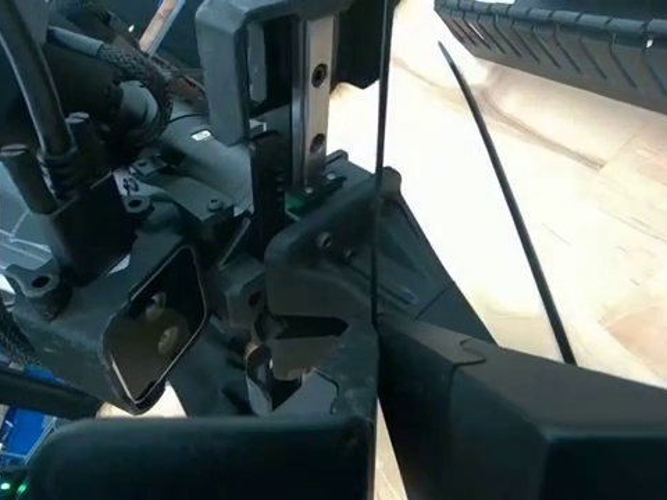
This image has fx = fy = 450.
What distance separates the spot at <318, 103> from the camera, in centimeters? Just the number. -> 12.8
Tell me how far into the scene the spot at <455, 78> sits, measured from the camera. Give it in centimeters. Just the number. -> 28.5
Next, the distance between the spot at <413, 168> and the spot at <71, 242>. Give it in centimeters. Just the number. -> 20.4
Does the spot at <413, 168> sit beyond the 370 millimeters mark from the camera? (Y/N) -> N
